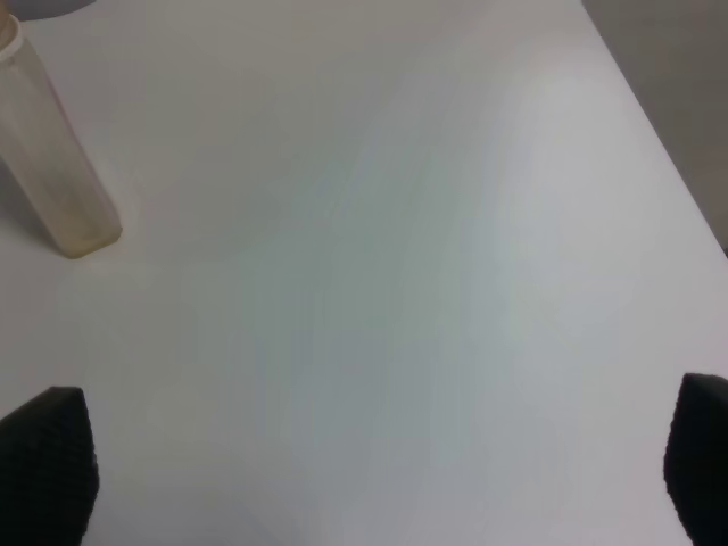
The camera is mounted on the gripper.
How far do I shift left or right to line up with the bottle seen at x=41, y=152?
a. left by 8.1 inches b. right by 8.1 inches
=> a.
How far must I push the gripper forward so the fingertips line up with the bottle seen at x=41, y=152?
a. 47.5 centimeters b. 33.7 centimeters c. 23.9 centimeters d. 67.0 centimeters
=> b.
